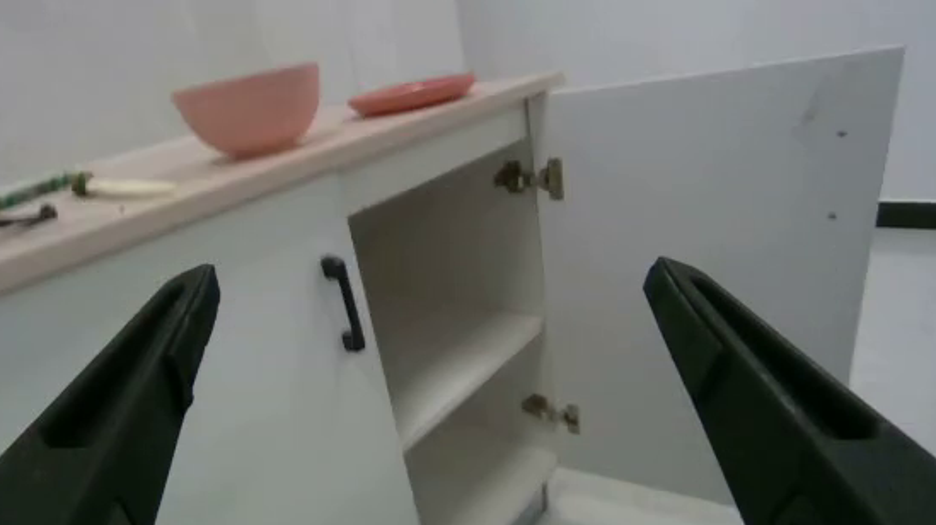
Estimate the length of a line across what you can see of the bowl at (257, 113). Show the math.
Actual span ≈ 12.8 cm
Edge pixels: (191, 128), (318, 101)
Apparent span = √((318 − 191)² + (128 − 101)²) = 130 px
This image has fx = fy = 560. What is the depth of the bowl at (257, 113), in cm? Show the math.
Distance from the camera = focal length × actual span ÷ apparent span = 560 × 12.8 ÷ 130 = 55.1 cm
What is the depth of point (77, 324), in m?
0.39
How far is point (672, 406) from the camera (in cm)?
85.3
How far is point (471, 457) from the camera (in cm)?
104.5
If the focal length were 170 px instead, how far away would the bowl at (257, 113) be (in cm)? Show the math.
Distance from the camera = focal length × actual span ÷ apparent span = 170 × 12.8 ÷ 130 = 16.7 cm
